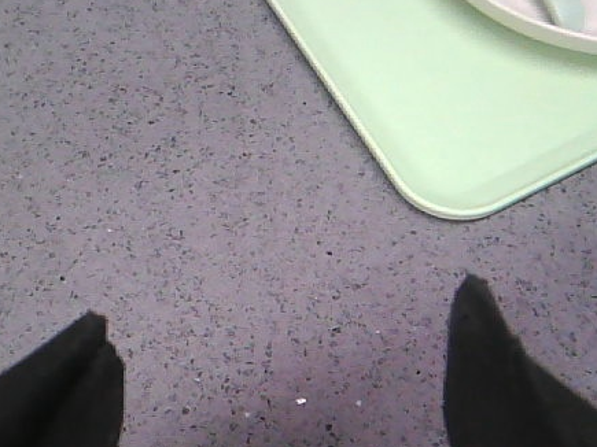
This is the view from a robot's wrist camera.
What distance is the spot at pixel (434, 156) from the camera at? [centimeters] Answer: Around 33.9cm.
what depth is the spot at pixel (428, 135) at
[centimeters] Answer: Somewhere near 34.5cm.
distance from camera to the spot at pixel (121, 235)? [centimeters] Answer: 32.3cm.
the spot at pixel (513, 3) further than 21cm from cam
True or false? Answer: True
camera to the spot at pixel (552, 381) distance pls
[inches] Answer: Roughly 3.6in from the viewpoint.
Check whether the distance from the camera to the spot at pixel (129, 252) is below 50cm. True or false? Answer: True
